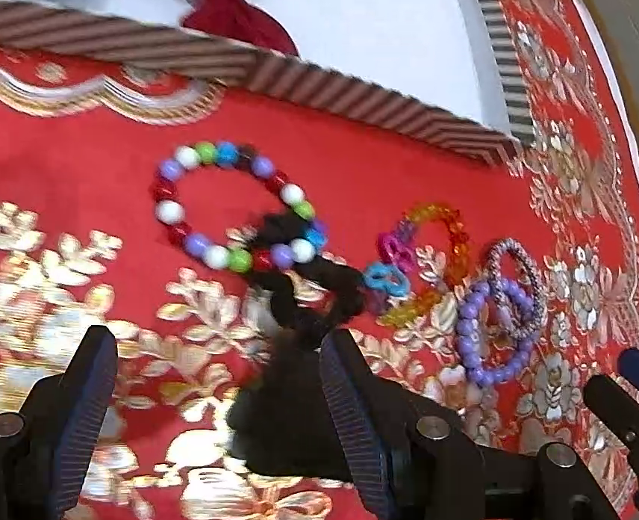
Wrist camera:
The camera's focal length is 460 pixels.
the point at column 175, row 106 z-depth	20 cm
range the point at column 348, row 146 to the point at column 95, row 184	13 cm
the point at column 347, row 148 depth from viewpoint	24 cm
spatial distance the point at column 99, row 149 to the point at column 347, row 148	12 cm
the point at column 449, row 60 depth (from camera)	29 cm
